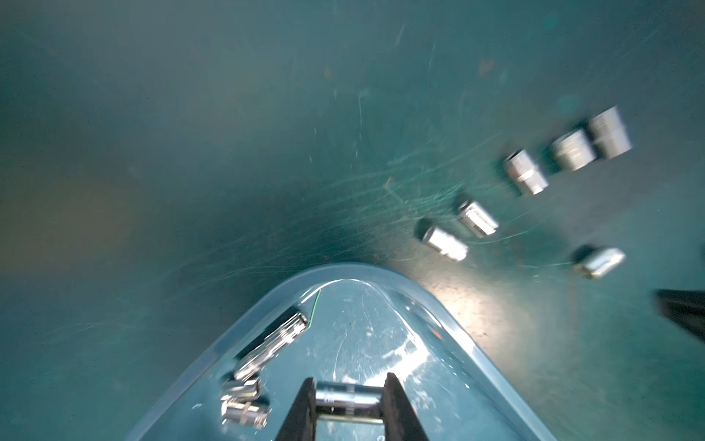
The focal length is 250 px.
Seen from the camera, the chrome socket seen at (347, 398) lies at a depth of 3.2 inches.
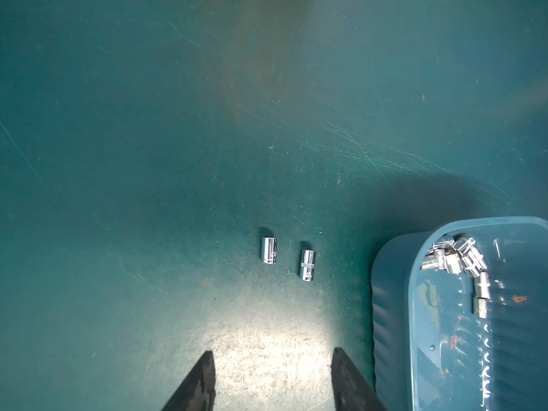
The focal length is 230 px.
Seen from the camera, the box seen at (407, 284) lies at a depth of 6.3 inches.
